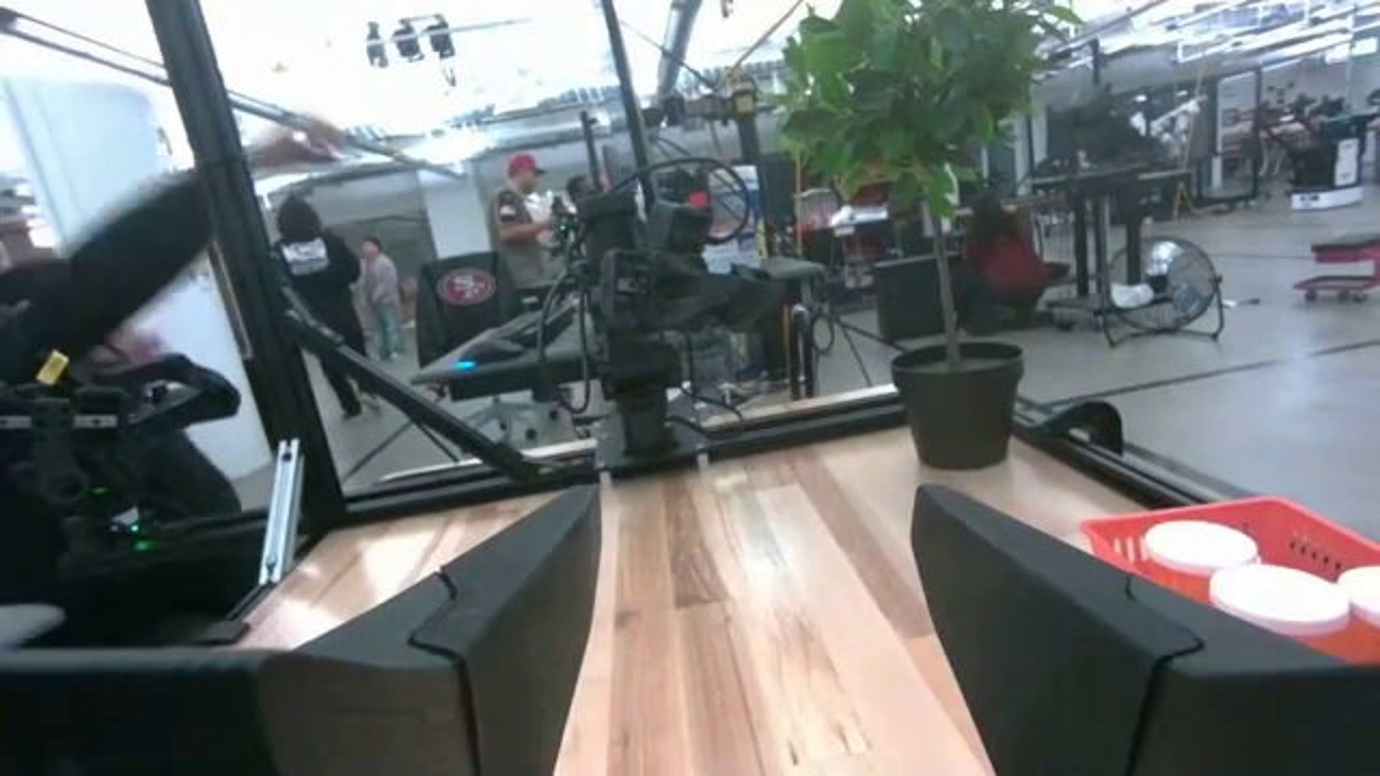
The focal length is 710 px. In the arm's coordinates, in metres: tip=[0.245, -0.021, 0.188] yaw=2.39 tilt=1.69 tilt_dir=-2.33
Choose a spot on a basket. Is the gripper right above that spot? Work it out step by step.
Basket: pixel (1309, 546)
Where the gripper would land: below the picture
Gap right in the picture ≈ 0.300 m
Gap up in the picture ≈ 0.242 m
Picture right, in the arm's axes = (cos(yaw), sin(yaw)) = (cos(2.39), sin(2.39)) = (-0.731, 0.683)
Picture up, in the arm's axes = (-sin(yaw), cos(yaw)) = (-0.683, -0.731)
Move = gap right * picture right + gap up * picture up = 0.300 * (-0.731, 0.683) + 0.242 * (-0.683, -0.731) = (-0.385, 0.028) m
Target = tip + move = (0.245, -0.021) + (-0.385, 0.028) = (-0.140, 0.007) m
Length of the move = sqrt((-0.385)^2 + 0.028^2) = 0.386 m
Lined up (within 0.02 m)? 0.386 >= 0.02, so no
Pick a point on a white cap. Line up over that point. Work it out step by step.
White cap: pixel (1199, 548)
Where the gripper would land: below the picture
Gap right in the picture ≈ 0.222 m
Gap up in the picture ≈ 0.213 m
Picture right, in the arm's axes = (cos(yaw), sin(yaw)) = (cos(2.39), sin(2.39)) = (-0.731, 0.683)
Picture up, in the arm's axes = (-sin(yaw), cos(yaw)) = (-0.683, -0.731)
Move = gap right * picture right + gap up * picture up = 0.222 * (-0.731, 0.683) + 0.213 * (-0.683, -0.731) = (-0.308, -0.004) m
Target = tip + move = (0.245, -0.021) + (-0.308, -0.004) = (-0.063, -0.025) m
Length of the move = sqrt((-0.308)^2 + (-0.004)^2) = 0.308 m
Lined up to begin with (within 0.02 m)? 0.308 >= 0.02, so no
